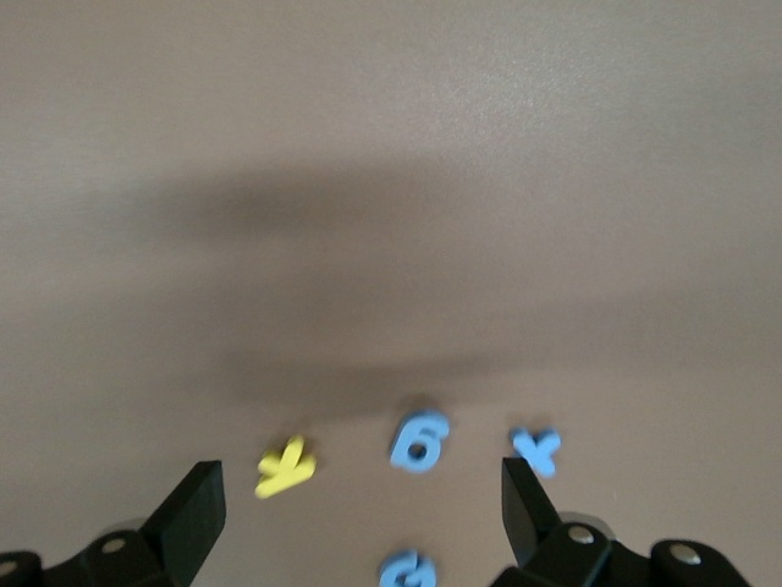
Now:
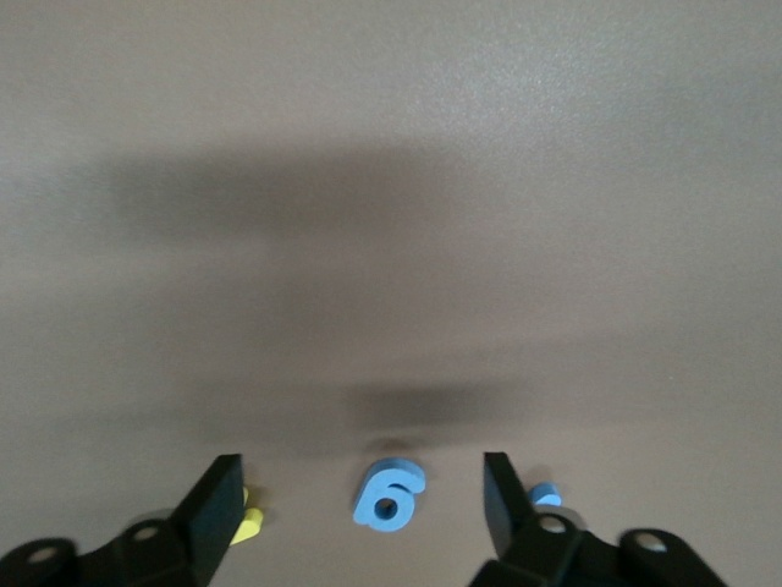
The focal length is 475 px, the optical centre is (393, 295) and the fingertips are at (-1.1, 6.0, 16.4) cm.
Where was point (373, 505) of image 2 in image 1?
[406, 450]
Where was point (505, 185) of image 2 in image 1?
[507, 184]
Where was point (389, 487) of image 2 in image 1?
[419, 435]
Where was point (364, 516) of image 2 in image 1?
[399, 460]
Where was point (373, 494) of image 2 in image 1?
[405, 441]
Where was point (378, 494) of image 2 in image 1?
[409, 441]
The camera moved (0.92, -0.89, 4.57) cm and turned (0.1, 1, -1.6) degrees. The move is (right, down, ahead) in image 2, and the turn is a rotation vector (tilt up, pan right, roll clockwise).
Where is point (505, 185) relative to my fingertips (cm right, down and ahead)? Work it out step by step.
In image 1: (507, 184)
Lens distortion: small
Without the rotation = (507, 184) rotated by (-0.1, -1, 1.6) degrees = (501, 188)
Disparity in x = 501 - 505 = -4 px, too small to triangulate
Depth by eye ~ 16.6 cm
Right of the camera = (x - centre x) * depth / focal length = (505 - 393) * 16.6 / 475 = 3.9 cm
Down from the camera = (y - centre y) * depth / focal length = (185 - 295) * 16.6 / 475 = -3.8 cm
From the fingertips = (right, down, depth) - fingertips = (3.9, -3.8, 16.6) - (-1.1, 6.0, 16.4) = (5.0, -9.8, 0.2) cm
If I closed now, would that point be between the fingertips? no
